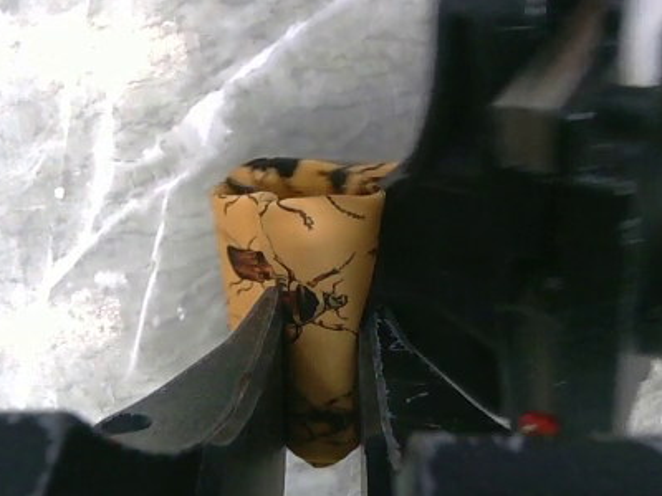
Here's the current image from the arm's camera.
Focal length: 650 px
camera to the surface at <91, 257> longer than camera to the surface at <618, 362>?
yes
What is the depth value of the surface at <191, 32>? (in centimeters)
approx. 18.7 centimetres
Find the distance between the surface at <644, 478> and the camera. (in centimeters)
approx. 3.2 centimetres
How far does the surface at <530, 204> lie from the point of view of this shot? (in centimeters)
approx. 10.5 centimetres
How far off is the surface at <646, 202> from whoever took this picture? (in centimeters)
approx. 8.6 centimetres
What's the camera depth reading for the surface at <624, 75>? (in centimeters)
approx. 8.1 centimetres
